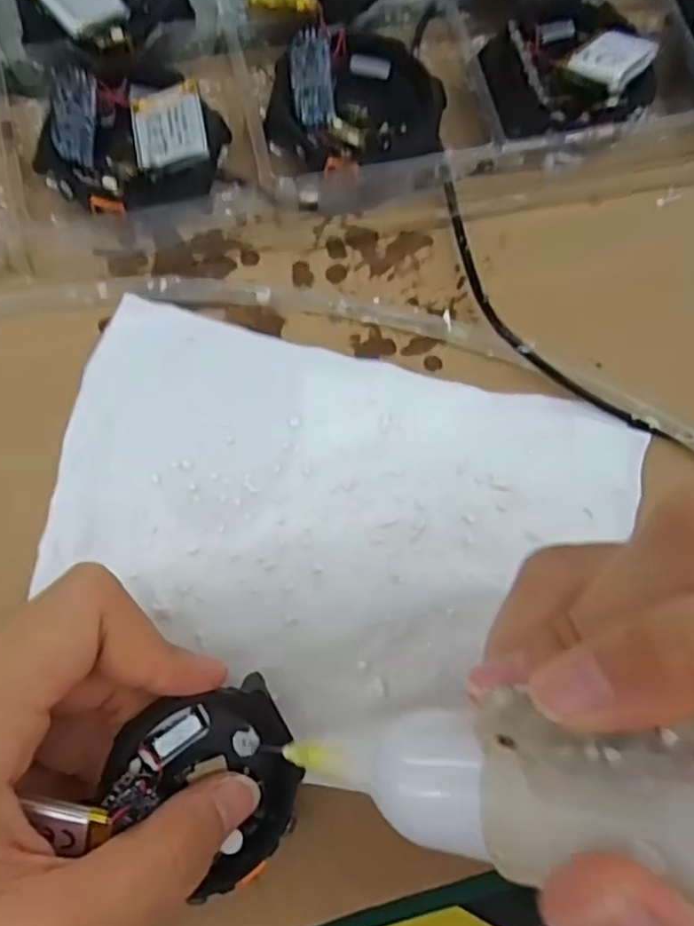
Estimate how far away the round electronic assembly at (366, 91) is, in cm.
21.8
